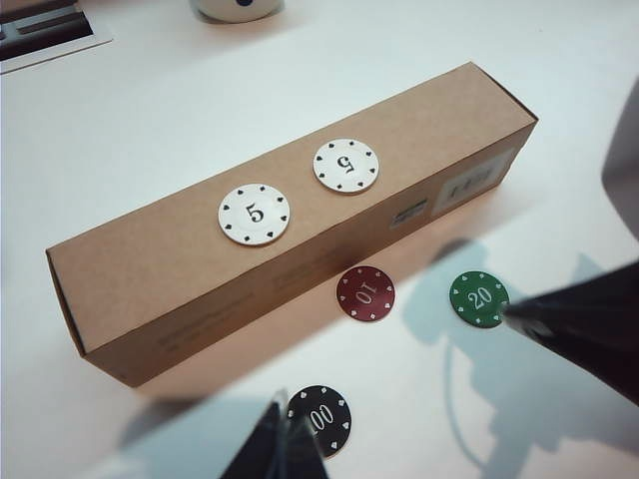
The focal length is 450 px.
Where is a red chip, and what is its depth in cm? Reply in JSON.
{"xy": [364, 288], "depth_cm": 30.0}
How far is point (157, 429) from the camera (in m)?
0.255
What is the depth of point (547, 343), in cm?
20.5
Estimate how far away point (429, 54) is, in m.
0.413
